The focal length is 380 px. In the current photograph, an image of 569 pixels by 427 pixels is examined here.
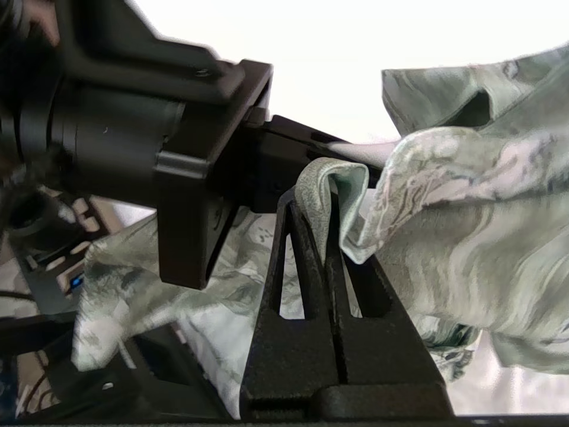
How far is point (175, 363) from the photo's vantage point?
1.739 ft

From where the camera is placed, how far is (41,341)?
1.066 feet

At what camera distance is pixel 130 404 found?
1.023ft

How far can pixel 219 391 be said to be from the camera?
0.570 m

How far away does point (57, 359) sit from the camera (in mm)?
323

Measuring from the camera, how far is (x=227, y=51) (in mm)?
690

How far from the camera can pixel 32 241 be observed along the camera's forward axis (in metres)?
0.583

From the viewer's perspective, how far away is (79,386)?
1.018ft

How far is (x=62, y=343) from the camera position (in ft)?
1.075
